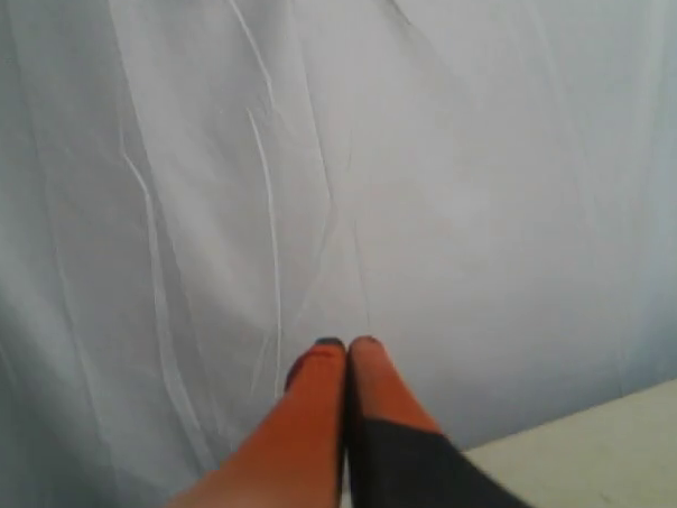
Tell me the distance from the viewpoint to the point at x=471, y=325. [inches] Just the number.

34.6

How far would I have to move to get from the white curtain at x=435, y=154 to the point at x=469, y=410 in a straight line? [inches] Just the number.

16.4

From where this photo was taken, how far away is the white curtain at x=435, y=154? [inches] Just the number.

31.6

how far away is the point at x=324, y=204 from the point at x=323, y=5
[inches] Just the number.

10.4

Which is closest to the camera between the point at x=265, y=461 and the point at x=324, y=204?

point at x=265, y=461

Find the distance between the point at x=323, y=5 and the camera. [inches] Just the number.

28.1

